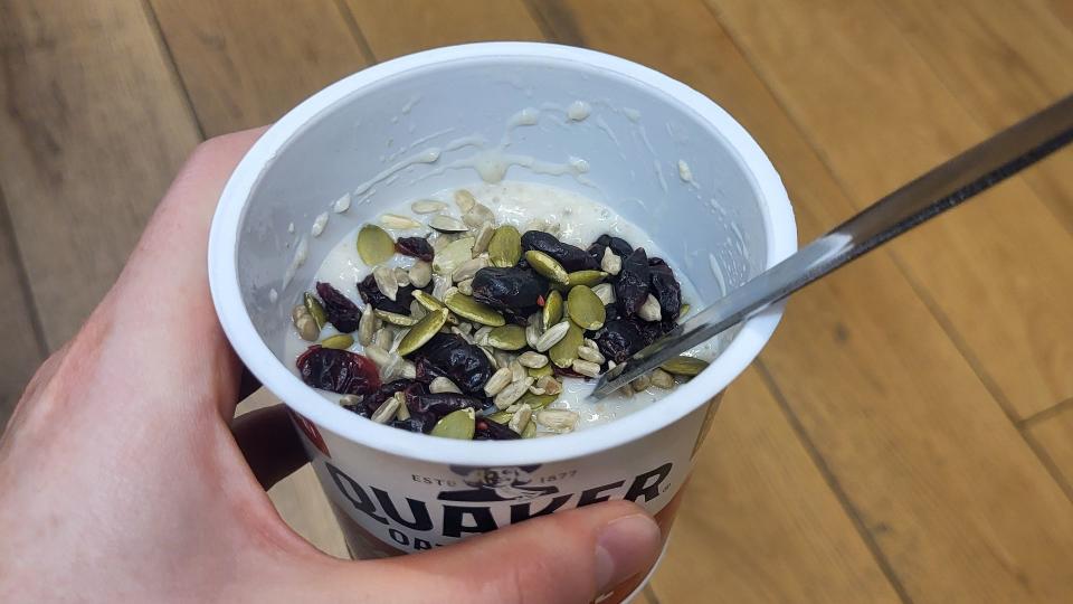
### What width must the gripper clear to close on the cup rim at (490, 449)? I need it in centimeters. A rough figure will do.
9 centimeters.

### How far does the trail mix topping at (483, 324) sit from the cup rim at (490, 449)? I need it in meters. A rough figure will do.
0.05 meters.

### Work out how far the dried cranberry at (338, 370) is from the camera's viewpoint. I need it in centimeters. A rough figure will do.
25 centimeters.

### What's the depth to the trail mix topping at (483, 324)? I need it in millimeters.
252 millimeters.

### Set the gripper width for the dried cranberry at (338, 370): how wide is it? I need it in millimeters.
7 millimeters.

